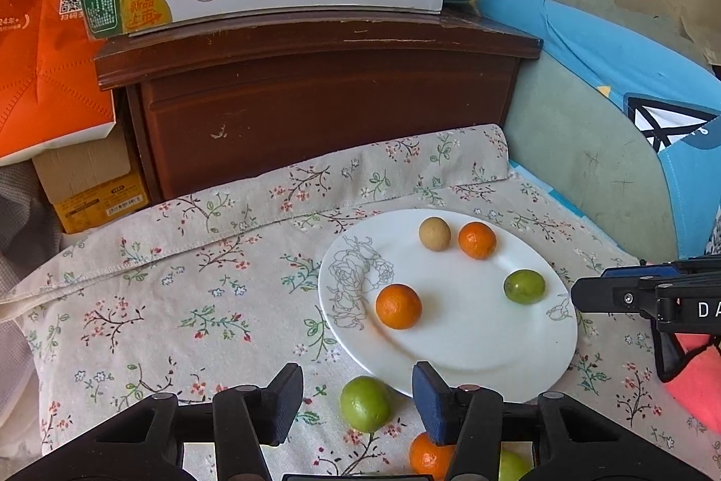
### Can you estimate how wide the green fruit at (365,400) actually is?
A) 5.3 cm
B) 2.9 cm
B) 2.9 cm

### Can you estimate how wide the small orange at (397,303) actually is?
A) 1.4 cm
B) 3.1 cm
B) 3.1 cm

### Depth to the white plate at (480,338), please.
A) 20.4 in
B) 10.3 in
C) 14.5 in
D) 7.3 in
B) 10.3 in

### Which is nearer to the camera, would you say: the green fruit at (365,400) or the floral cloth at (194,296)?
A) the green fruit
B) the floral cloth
A) the green fruit

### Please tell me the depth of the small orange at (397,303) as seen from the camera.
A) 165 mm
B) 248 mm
B) 248 mm

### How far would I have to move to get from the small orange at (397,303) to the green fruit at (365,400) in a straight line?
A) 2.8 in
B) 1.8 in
A) 2.8 in

